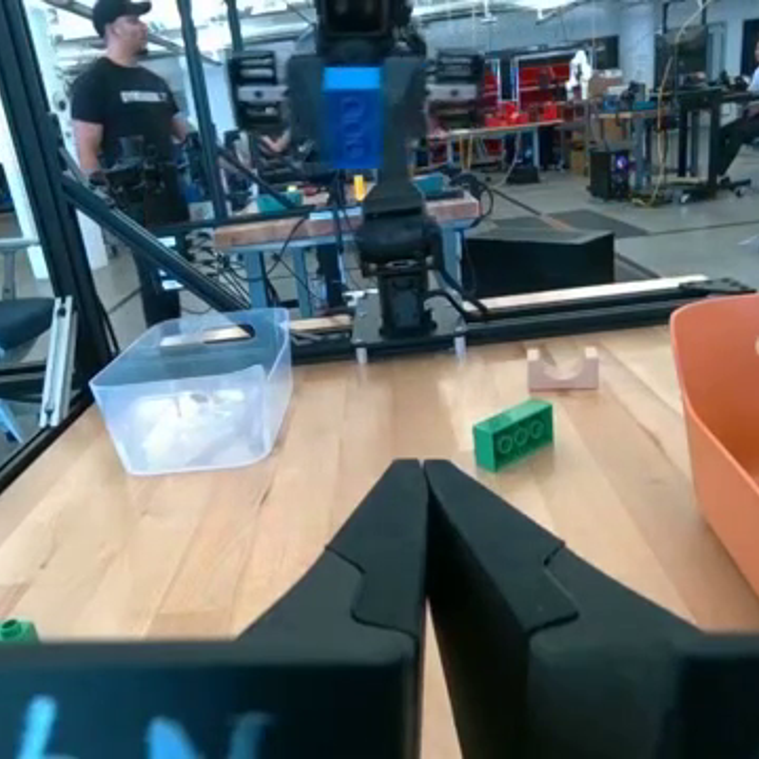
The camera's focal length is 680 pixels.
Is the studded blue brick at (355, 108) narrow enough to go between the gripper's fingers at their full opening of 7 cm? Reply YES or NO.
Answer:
YES
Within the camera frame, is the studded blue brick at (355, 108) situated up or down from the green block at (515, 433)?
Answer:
up
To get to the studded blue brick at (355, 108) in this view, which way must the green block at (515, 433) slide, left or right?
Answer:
left
